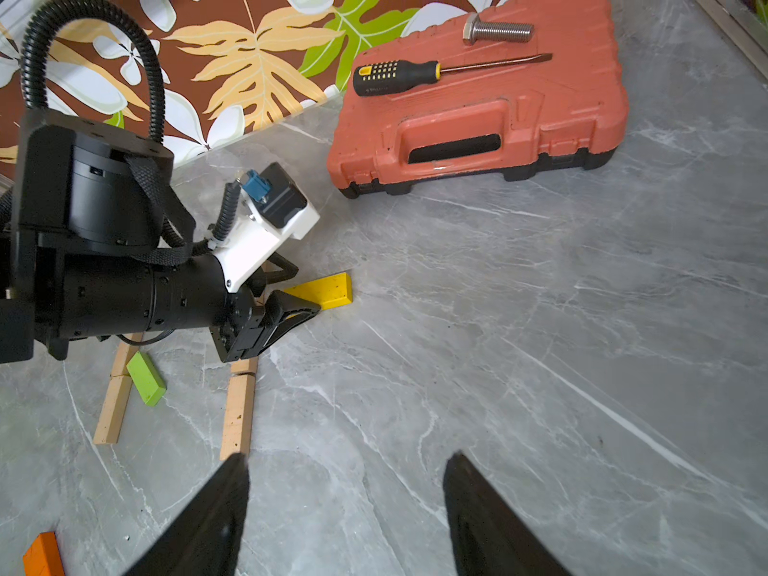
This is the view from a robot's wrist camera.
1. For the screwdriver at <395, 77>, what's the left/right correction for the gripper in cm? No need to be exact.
5 centimetres right.
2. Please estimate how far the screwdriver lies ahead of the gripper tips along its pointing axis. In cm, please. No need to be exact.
Roughly 33 centimetres.
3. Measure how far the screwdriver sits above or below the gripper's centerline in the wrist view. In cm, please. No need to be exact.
12 centimetres up.
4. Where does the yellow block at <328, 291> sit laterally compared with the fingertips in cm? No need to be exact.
2 centimetres left.
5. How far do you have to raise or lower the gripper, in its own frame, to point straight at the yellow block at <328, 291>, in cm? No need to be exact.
7 centimetres down.
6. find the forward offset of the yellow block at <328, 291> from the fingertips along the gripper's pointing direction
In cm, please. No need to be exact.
Roughly 24 centimetres.
